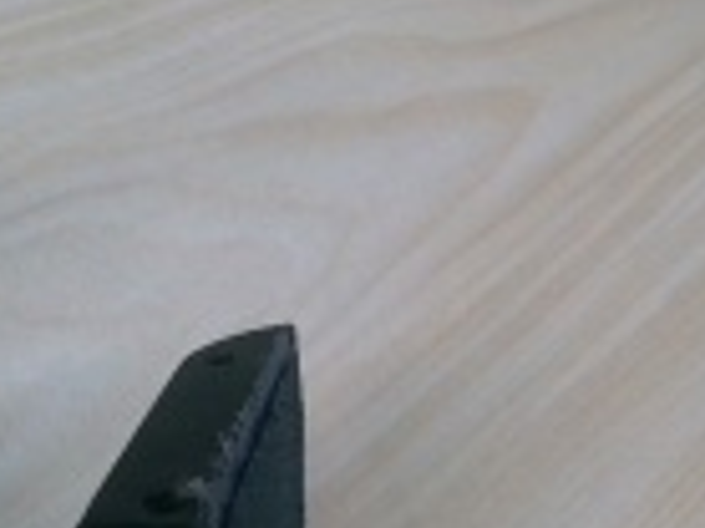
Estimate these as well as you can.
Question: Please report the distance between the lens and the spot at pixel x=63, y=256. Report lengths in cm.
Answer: 17.4

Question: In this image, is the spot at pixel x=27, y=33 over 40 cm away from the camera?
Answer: No

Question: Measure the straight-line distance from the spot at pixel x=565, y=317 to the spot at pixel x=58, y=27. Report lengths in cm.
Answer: 10.3

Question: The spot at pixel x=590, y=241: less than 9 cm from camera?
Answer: No

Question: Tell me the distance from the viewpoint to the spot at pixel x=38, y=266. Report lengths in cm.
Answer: 17.1

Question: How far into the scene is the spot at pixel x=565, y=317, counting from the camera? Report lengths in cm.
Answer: 20.3

